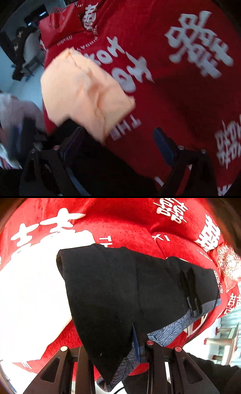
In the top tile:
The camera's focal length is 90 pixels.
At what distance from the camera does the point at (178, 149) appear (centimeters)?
Looks like 6.7 cm.
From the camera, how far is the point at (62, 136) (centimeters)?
Maybe 16.9 cm.
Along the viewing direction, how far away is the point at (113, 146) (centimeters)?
Looks like 23.4 cm.
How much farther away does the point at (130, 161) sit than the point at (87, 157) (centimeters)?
Approximately 3.1 cm.
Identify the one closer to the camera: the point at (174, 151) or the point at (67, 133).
Closer: the point at (174, 151)
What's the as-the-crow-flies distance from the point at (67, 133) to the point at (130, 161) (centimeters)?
Approximately 18.3 cm.
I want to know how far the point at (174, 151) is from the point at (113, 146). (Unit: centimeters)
Roughly 19.6 cm.
